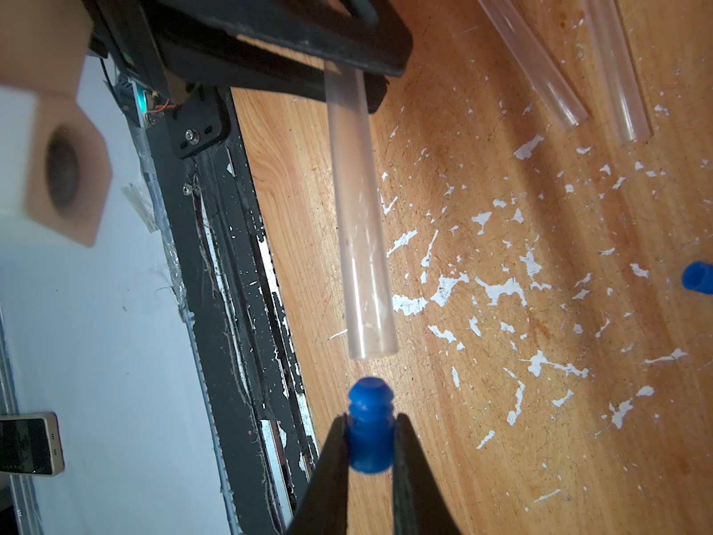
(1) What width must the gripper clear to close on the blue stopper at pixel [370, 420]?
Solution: 0.5 inches
